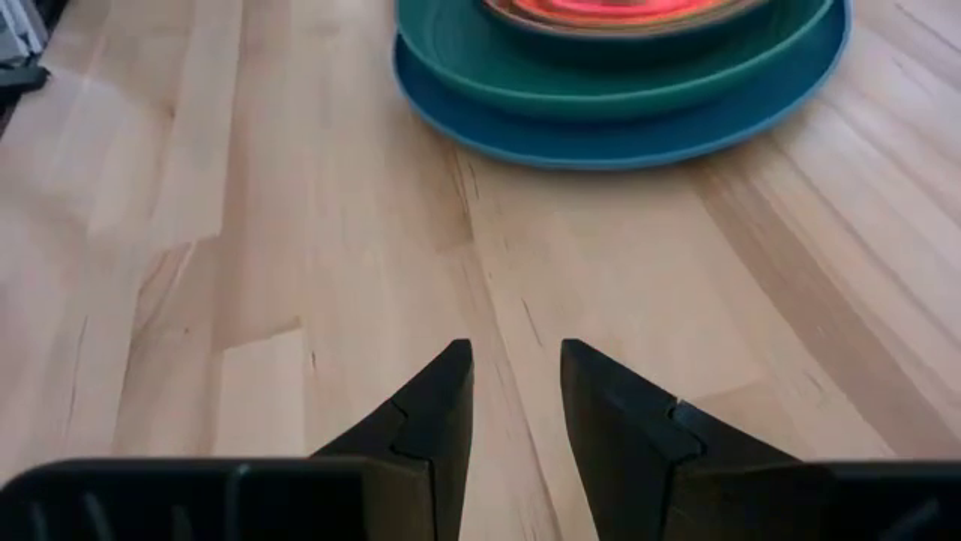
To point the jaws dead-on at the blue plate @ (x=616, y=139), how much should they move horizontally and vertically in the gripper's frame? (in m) right 0.057 metres and up 0.034 metres
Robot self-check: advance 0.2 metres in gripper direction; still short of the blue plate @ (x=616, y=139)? no
